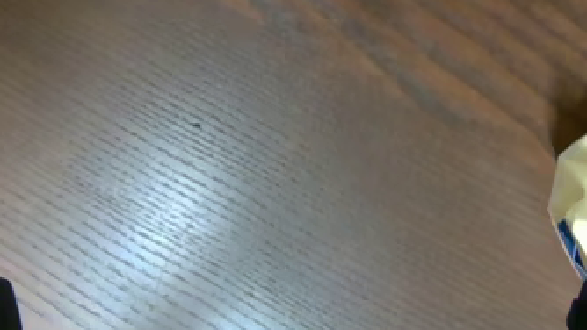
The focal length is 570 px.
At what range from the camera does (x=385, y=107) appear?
0.254 meters

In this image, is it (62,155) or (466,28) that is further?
(62,155)

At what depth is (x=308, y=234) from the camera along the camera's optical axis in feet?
0.889

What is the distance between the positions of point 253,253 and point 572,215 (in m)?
0.138

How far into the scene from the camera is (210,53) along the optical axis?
25.2 cm

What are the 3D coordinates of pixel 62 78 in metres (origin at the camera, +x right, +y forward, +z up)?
(-0.106, 0.259, 0.040)

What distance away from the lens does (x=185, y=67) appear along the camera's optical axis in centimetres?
25.4

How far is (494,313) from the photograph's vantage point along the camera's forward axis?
27.6 centimetres

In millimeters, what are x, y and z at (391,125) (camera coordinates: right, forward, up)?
(44, 256, 18)

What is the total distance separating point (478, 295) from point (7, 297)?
8.89 inches

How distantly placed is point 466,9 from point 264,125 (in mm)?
102

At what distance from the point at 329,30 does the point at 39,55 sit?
0.133m

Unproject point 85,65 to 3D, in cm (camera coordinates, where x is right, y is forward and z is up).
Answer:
(-9.5, 25.7, 4.6)

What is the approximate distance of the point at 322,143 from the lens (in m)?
0.259

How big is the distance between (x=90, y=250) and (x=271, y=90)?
0.387 ft

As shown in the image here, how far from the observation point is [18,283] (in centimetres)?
28.6

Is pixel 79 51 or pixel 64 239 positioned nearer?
pixel 79 51

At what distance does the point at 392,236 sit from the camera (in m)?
0.269

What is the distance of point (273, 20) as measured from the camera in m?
0.247

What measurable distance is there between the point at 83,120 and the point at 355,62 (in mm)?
128

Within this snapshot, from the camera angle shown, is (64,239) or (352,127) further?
(64,239)
